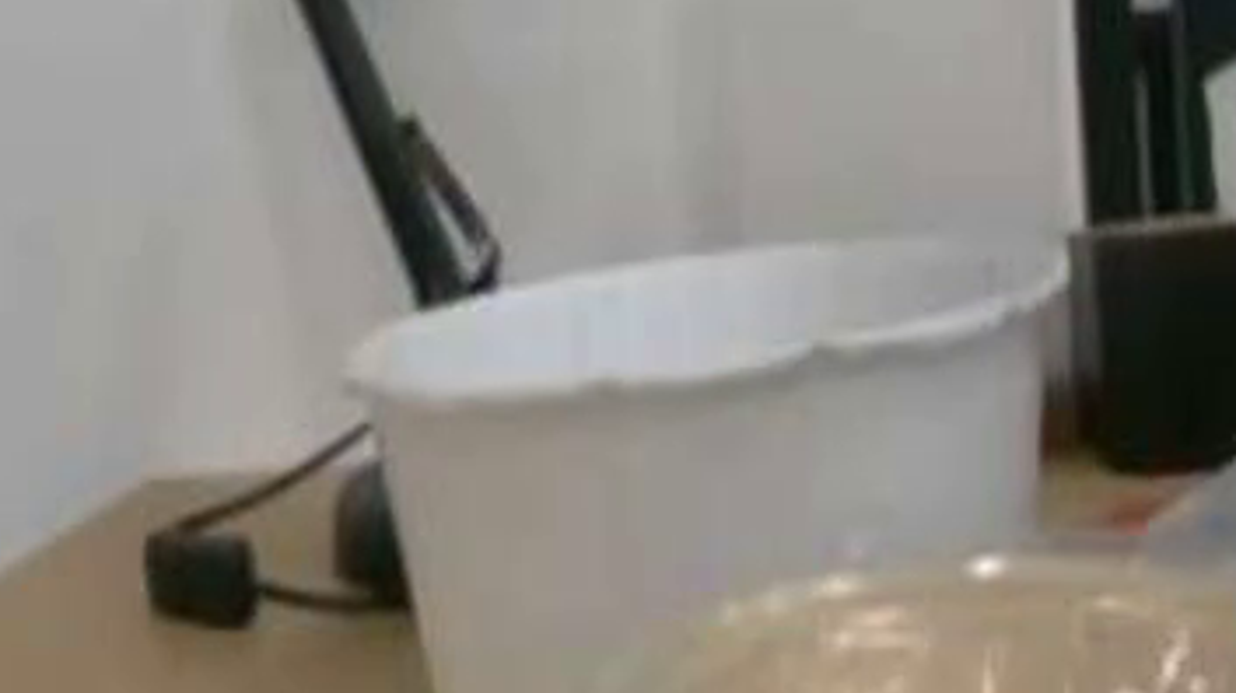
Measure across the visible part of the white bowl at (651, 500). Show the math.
Actual span ≈ 18.1 cm
Edges: (408, 567), (1040, 395)
Span in the image = √((1040 − 408)² + (567 − 395)²) = 655 px
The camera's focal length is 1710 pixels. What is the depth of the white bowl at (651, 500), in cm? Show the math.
Distance = focal length × actual span ÷ span in the image = 1710 × 18.1 ÷ 655 = 47.3 cm
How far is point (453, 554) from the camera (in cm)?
48.4
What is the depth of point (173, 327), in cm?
91.6
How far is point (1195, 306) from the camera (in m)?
0.685
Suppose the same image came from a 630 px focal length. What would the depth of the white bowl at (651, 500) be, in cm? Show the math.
Distance = focal length × actual span ÷ span in the image = 630 × 18.1 ÷ 655 = 17.4 cm
